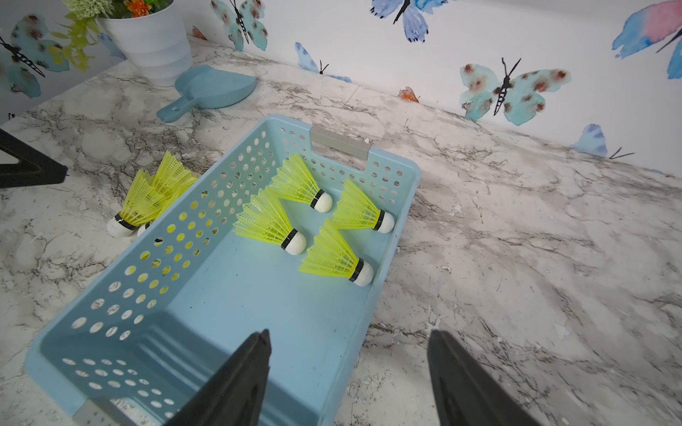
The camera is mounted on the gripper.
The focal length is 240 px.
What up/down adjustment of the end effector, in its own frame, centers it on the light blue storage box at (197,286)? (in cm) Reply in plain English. It's 10.1 centimeters down in the gripper's frame.
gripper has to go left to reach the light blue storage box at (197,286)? Yes
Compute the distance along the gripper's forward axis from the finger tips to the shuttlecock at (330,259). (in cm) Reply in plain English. Something like 14.2 centimeters.
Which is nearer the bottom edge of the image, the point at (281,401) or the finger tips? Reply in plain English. The point at (281,401) is nearer the bottom of the image than the finger tips.
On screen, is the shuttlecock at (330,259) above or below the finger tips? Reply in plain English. In the photo, the shuttlecock at (330,259) is above the finger tips.
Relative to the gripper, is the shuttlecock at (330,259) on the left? Yes
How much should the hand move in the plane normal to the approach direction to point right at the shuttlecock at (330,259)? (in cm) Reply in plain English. It's 1.4 centimeters left and 6.7 centimeters down.
